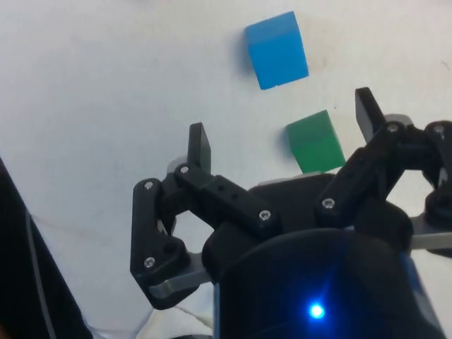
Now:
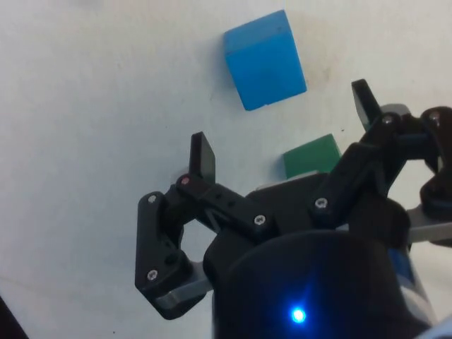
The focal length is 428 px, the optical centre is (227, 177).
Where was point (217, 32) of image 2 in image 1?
[240, 27]
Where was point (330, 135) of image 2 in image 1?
[325, 111]
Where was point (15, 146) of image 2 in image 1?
[71, 113]
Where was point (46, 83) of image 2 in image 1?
[101, 63]
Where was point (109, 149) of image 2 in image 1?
[147, 117]
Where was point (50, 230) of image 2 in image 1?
[93, 184]
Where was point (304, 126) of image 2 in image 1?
[305, 103]
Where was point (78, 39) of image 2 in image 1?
[130, 28]
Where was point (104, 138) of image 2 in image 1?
[144, 109]
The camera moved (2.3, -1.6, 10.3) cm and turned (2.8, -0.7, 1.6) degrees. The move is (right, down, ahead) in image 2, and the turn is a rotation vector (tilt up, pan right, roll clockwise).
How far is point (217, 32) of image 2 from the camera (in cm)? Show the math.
Match in image 1: (240, 27)
Lens distortion: small
Corrected for the turn = (240, 27) rotated by (-2.8, 0.7, -1.6) degrees = (241, 50)
Disparity in x = 241 - 217 = 24 px
Pixels from centre = 241 - 227 = 14 px
Depth = (focal length * move right - pixels from centre * move ahead) / disparity = (428 * 2.3 - 14 * 10.3) / 24 = (984.4 - 144.2) / 24 = 840.2 / 24 = 35.0 cm
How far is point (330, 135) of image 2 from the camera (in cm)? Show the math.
Match in image 1: (325, 111)
Lens distortion: small
Corrected for the turn = (325, 111) rotated by (-2.8, 0.7, -1.6) degrees = (328, 129)
Disparity in y = 129 - 135 = -6 px, too small to triangulate
Depth by eye ≈ 40.1 cm
